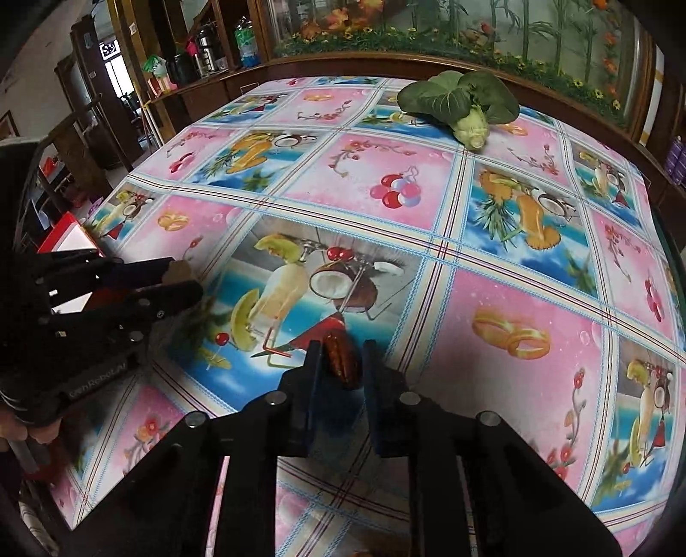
Going straight from the surface at (386, 213) to the surface at (257, 115) covers 31.9 centimetres.
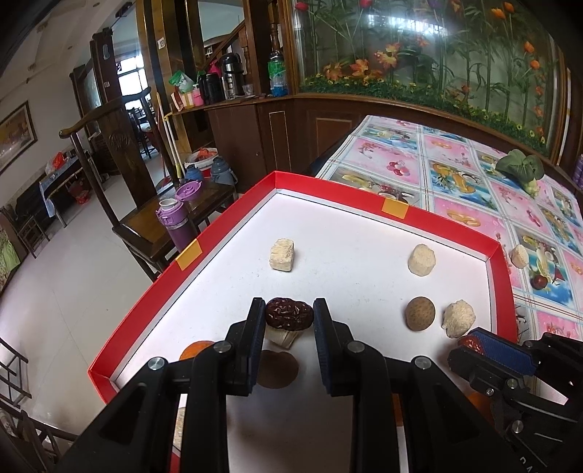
Going straight from the surface at (179, 236) to the surface at (153, 331) covers 36.0 centimetres.
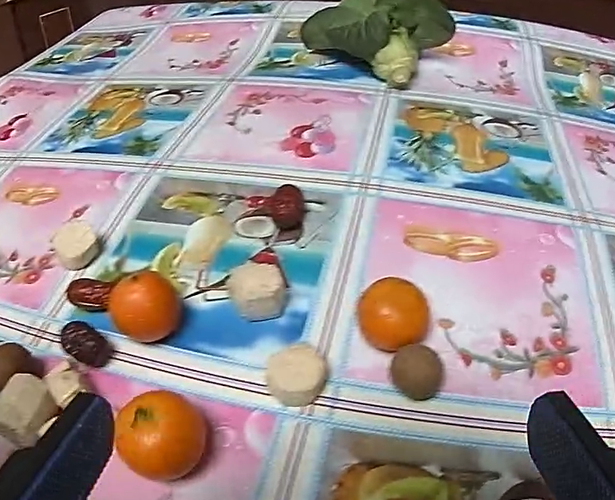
Going straight from the surface at (552, 217) to the surface at (605, 115) covers 20.2 centimetres.
